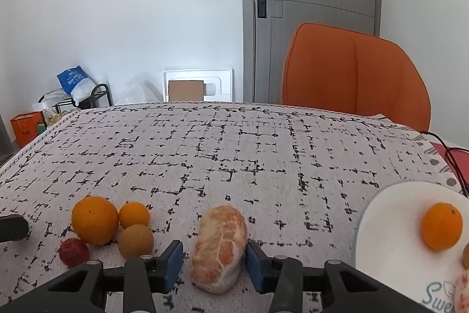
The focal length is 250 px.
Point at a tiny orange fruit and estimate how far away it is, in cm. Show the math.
Location: (133, 213)
Endpoints: (119, 216), (149, 212)
Size in the image = √((149 - 119)² + (216 - 212)²) = 30 px
Physical size ≈ 2.3 cm
Depth = focal length × physical size / size in the image = 250 × 2.3 / 30 = 19.2 cm
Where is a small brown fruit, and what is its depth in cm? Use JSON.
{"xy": [135, 241], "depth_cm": 15.7}
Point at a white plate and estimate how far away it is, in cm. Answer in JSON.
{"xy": [393, 254], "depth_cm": 14.0}
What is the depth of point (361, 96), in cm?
56.3
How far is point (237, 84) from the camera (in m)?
1.499
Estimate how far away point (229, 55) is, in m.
1.398
